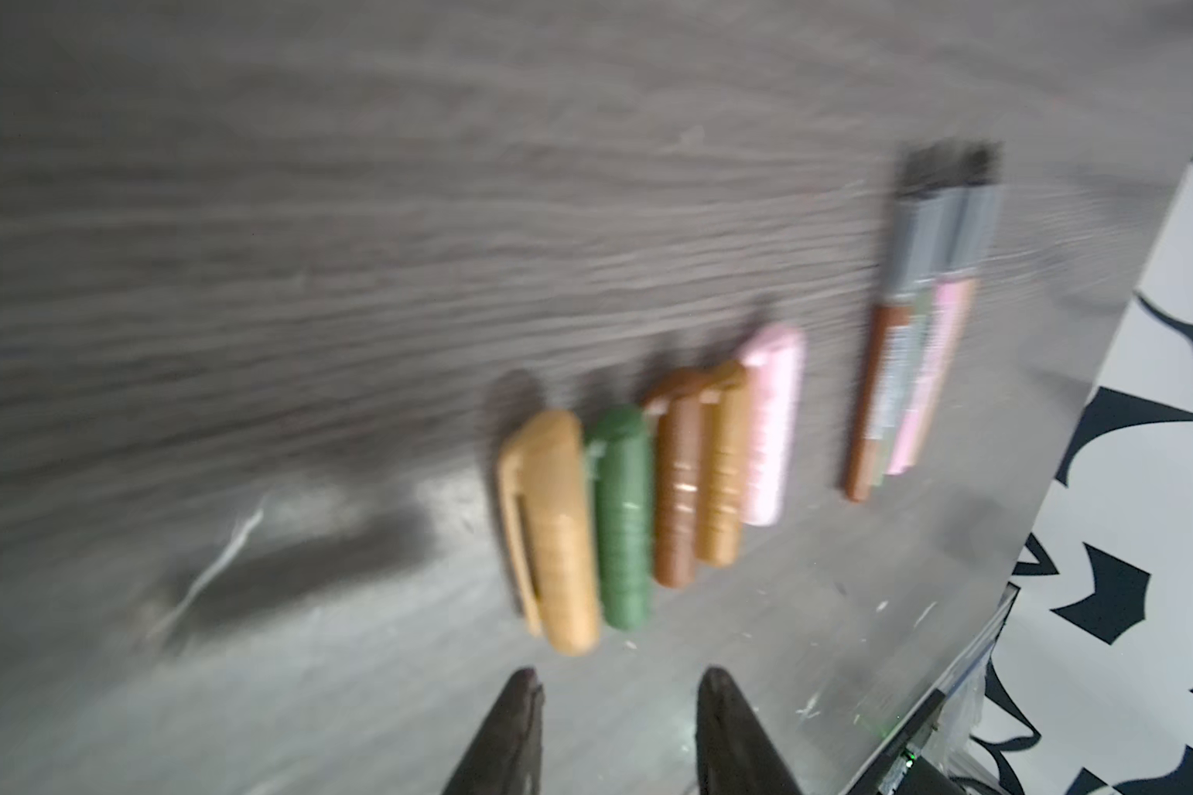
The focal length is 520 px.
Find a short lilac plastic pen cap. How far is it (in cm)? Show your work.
Location: (770, 355)
Edges: (758, 525), (773, 324)
Span in pixels = √((773 - 758)² + (525 - 324)²) = 202 px
Real span ≈ 5.8 cm
Distance = focal length × real span / span in pixels = 520 × 5.8 / 202 = 14.9 cm
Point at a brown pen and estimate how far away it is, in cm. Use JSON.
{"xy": [919, 220], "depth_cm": 16.2}
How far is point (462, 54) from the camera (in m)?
0.08
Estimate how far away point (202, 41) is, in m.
0.06
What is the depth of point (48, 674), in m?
0.07
